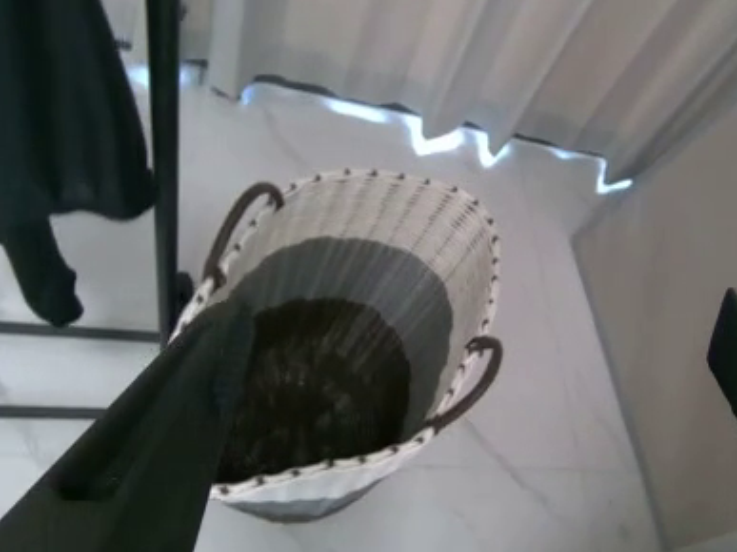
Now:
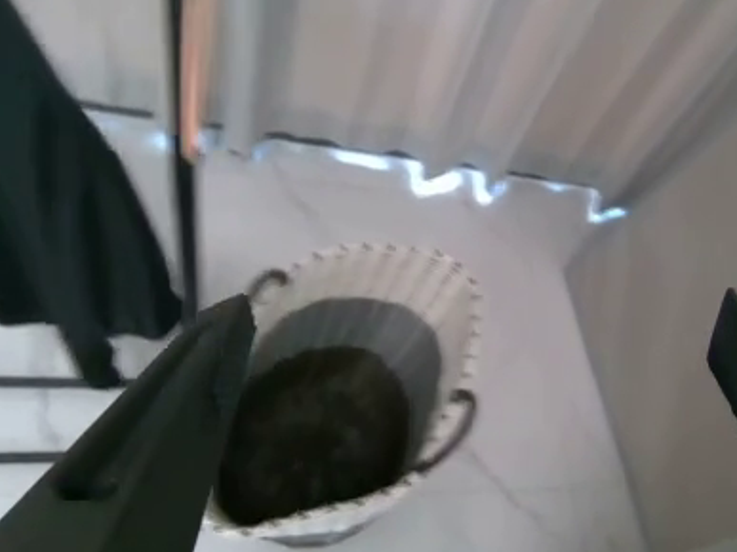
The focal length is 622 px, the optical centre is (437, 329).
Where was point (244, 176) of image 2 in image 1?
[230, 119]
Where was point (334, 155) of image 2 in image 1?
[328, 104]
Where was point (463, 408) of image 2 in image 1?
[486, 358]
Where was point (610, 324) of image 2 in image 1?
[622, 296]
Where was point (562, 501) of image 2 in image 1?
[570, 483]
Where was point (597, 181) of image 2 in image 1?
[607, 151]
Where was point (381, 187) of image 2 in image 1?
[378, 141]
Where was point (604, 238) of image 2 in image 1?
[613, 211]
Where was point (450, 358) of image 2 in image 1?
[461, 312]
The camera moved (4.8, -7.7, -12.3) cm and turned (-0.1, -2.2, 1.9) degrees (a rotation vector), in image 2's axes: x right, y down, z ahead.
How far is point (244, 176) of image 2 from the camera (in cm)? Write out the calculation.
Match in image 1: (230, 119)
Lens distortion: small
With the camera's turn undone = (230, 119) rotated by (0.1, 2.2, -1.9) degrees = (249, 127)
Shift in y = 127 - 176 = -49 px
Pixels from centre = 127 - 329 = -202 px
Depth = (focal length · move down - pixels from centre · move ahead) / shift = (622 · (-7.7) - (-202) · (-12.3)) / (-49) = (-4789.4 - 2484.6) / (-49) = -7274 / (-49) = 148.4 cm
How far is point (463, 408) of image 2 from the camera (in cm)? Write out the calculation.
Match in image 1: (486, 358)
Lens distortion: small
With the camera's turn undone = (486, 358) rotated by (0.1, 2.2, -1.9) degrees = (511, 355)
Shift in y = 355 - 408 = -53 px
Pixels from centre = 355 - 329 = 26 px
Depth = (focal length · move down - pixels from centre · move ahead) / shift = (622 · (-7.7) - 26 · (-12.3)) / (-53) = (-4789.4 - (-319.8)) / (-53) = -4469.6 / (-53) = 84.3 cm
